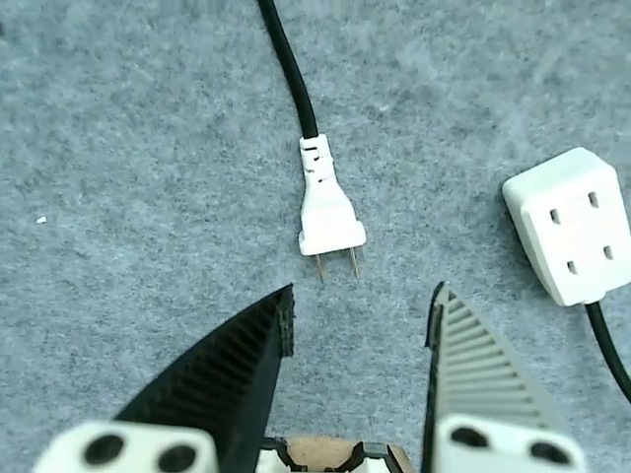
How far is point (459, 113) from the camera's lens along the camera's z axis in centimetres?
14.6

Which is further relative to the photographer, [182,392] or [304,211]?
[304,211]

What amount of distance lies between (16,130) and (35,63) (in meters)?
0.025

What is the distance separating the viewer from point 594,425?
0.211m

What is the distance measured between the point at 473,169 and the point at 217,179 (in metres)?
0.090

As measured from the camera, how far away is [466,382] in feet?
0.292

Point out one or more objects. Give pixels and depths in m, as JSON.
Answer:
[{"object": "white two-prong plug", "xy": [330, 208], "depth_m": 0.153}, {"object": "white outlet block", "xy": [574, 226], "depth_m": 0.141}]

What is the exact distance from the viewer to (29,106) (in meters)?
0.147

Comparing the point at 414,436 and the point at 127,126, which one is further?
the point at 414,436

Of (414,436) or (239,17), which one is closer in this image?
(239,17)

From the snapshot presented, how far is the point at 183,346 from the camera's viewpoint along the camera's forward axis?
0.632ft

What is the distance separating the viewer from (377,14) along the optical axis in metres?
0.133

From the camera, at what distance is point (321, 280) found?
0.176m

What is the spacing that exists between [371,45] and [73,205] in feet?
0.387

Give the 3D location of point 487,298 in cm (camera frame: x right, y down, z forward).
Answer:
(6.9, 2.5, 17.9)

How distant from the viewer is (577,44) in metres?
0.136

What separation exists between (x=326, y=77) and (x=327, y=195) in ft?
0.125

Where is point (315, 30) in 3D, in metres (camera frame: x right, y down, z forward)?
(0.000, -0.063, 0.135)
